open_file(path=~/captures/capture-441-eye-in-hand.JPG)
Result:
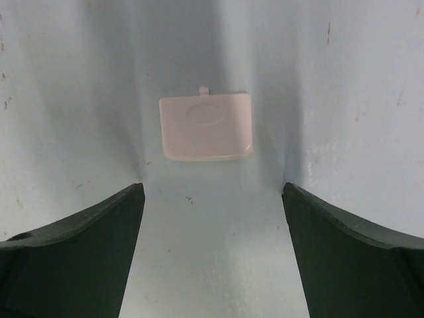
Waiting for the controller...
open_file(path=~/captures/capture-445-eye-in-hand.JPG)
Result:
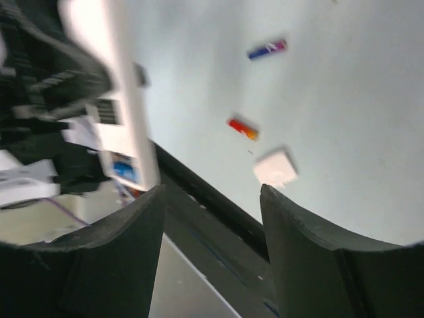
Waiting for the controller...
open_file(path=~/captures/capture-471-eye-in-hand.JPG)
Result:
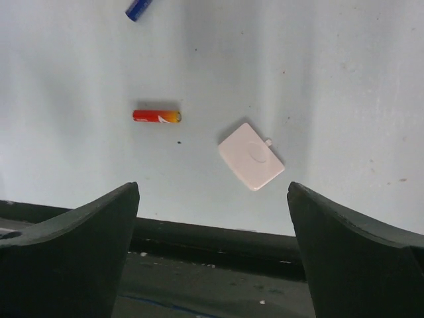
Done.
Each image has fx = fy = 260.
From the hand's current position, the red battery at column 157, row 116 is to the left.
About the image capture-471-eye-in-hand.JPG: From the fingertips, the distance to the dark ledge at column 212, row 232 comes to thirteen centimetres.
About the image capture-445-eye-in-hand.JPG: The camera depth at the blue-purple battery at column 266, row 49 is twenty-seven centimetres.
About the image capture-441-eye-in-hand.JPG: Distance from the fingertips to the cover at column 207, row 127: four centimetres.
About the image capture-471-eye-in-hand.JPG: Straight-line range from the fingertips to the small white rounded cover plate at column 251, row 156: seven centimetres.
